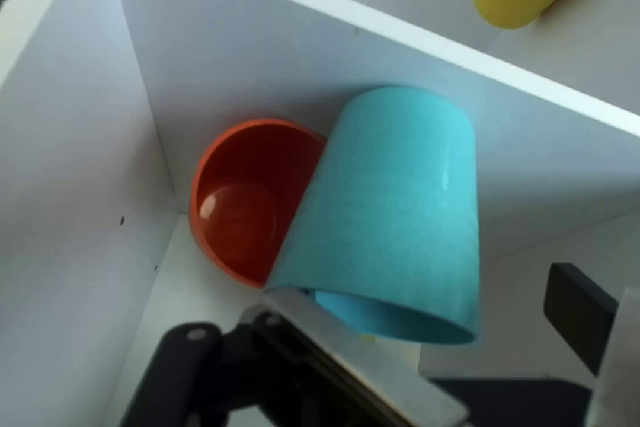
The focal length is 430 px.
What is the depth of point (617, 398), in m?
0.078
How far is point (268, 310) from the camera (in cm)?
11.4
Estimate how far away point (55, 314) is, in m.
0.175
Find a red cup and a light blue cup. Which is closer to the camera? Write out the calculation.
Red cup: at (257, 163), depth ~ 23.3 cm
Light blue cup: at (378, 249), depth ~ 13.2 cm
Depths: 13.2 < 23.3
Answer: light blue cup
